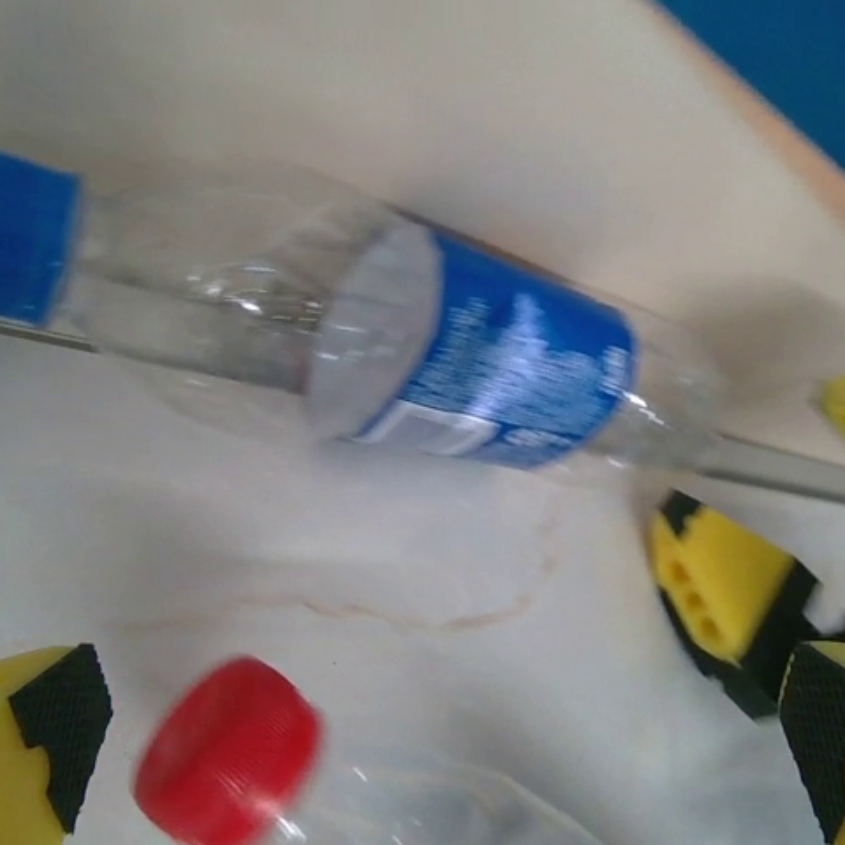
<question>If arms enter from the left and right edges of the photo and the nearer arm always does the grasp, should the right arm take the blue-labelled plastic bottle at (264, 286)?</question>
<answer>no</answer>
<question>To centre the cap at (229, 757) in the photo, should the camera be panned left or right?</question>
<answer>left</answer>
